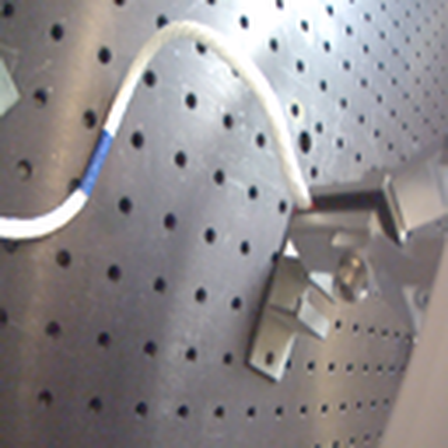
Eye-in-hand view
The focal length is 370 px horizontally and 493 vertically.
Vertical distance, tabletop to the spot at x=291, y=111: 0 cm
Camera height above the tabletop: 16 cm
